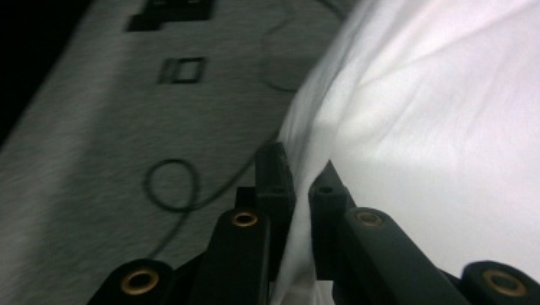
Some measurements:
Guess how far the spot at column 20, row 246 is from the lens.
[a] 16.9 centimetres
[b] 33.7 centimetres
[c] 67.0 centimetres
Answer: a
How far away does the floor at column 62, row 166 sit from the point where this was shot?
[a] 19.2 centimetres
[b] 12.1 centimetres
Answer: a
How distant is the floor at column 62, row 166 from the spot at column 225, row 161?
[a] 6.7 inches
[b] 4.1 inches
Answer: b
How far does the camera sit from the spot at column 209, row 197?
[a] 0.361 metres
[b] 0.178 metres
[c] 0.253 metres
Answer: b
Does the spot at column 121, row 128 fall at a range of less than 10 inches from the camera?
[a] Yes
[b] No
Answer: a
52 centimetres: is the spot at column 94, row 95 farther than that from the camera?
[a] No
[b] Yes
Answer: a
